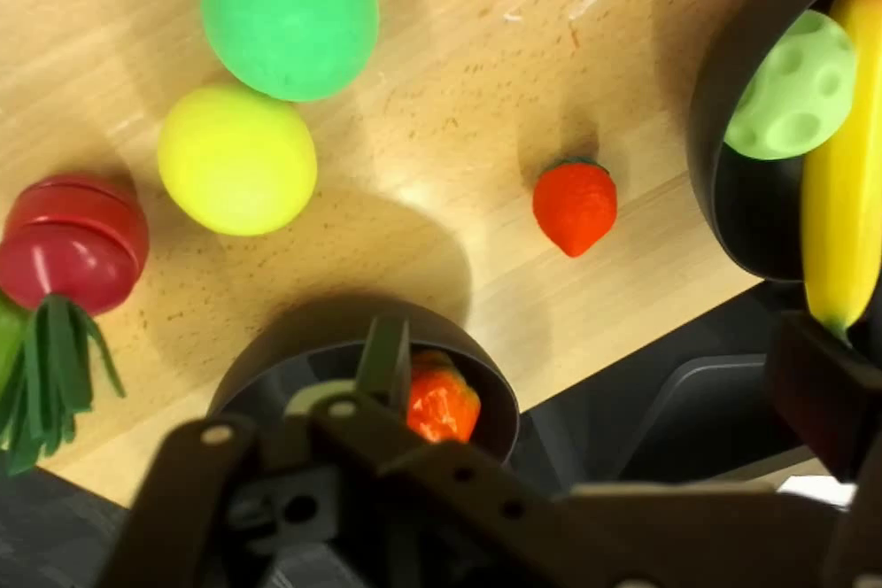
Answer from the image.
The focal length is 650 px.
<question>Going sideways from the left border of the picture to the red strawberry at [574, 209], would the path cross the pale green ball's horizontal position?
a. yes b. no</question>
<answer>b. no</answer>
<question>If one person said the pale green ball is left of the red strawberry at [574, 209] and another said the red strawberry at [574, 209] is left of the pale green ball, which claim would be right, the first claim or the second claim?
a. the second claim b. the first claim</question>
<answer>a. the second claim</answer>
